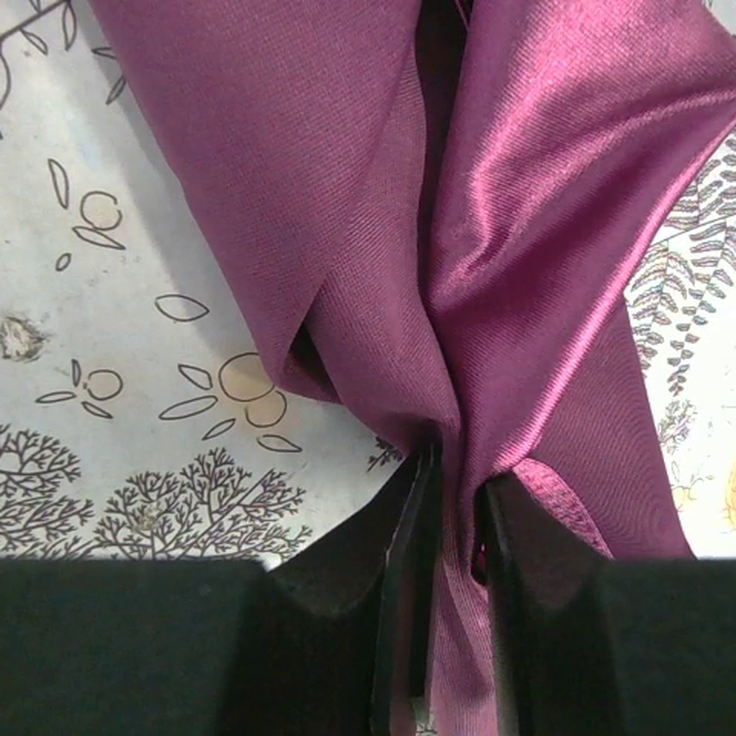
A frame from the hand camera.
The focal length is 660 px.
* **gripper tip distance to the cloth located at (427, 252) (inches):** 2
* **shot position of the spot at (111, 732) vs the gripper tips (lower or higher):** lower
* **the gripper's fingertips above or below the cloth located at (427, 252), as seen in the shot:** below
